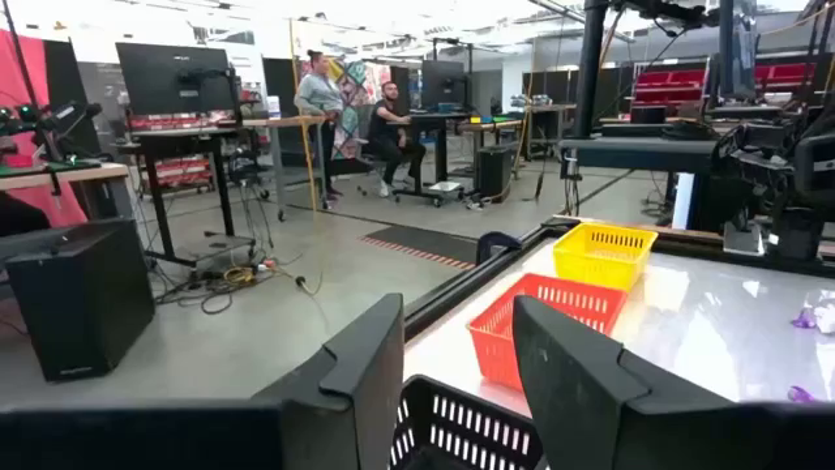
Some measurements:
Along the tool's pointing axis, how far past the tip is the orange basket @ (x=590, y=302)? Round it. 12 inches.
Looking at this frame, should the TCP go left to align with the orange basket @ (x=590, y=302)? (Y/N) N.
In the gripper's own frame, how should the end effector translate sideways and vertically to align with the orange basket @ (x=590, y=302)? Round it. Right 7 inches, then down 6 inches.
